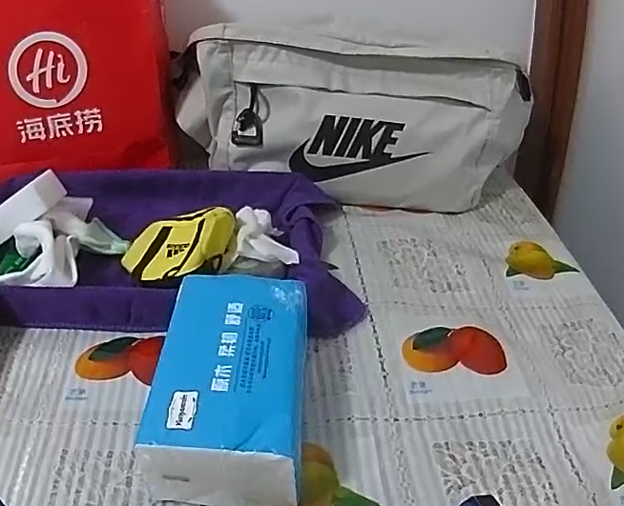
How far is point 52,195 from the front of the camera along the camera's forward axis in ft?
1.620

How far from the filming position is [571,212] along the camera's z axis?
2.578 feet

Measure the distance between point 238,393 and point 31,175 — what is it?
42.6 cm

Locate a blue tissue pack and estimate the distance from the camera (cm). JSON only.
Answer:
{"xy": [234, 386], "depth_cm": 32.6}

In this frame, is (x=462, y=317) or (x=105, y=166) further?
(x=105, y=166)

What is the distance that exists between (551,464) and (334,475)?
15.1cm

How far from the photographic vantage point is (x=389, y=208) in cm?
62.9

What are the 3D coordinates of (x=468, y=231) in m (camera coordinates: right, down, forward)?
(0.164, -0.026, 0.602)

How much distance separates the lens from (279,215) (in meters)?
0.576

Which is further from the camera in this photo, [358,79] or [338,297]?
[358,79]

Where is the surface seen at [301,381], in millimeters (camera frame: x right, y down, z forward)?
(-6, 77, 347)

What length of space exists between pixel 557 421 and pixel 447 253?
21.4cm

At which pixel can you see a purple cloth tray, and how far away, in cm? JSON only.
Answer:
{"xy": [67, 310], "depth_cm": 44.0}

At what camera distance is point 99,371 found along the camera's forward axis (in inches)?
16.25

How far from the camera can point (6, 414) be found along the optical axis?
0.370 m

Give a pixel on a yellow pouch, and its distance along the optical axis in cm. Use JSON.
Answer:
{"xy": [176, 248], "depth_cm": 49.4}

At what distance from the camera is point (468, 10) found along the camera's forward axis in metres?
0.718

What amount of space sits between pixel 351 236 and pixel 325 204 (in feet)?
0.134

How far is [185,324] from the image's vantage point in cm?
37.4

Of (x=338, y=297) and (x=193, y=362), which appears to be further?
(x=338, y=297)
